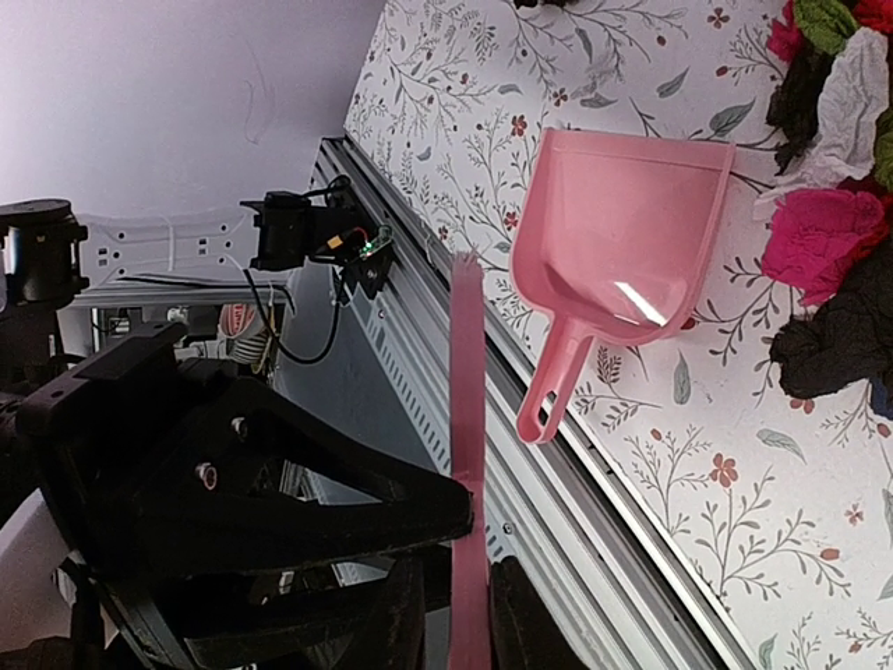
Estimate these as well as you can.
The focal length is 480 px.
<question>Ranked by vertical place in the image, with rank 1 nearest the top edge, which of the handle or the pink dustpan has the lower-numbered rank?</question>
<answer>the pink dustpan</answer>
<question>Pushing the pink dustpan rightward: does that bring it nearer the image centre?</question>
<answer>no</answer>
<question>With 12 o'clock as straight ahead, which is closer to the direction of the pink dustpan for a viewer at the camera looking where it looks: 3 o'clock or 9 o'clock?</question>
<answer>3 o'clock</answer>
